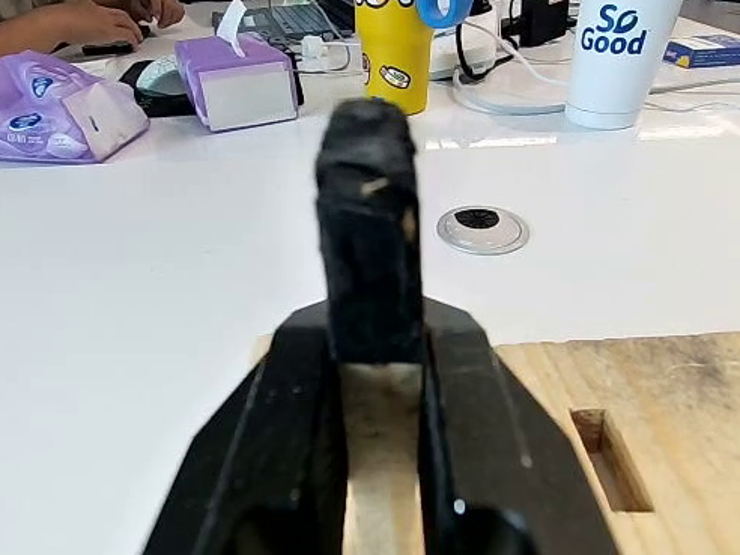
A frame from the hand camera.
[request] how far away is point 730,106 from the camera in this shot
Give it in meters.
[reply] I'd say 0.476 meters.
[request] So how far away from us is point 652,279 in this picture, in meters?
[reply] Around 0.255 meters.
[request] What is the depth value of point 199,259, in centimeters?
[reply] It's 28.5 centimeters away.
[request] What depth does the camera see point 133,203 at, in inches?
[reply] About 13.7 inches.
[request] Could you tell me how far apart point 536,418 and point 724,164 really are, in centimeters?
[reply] Estimated: 42.2 centimeters.
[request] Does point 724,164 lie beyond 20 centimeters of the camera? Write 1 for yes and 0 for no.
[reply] 1
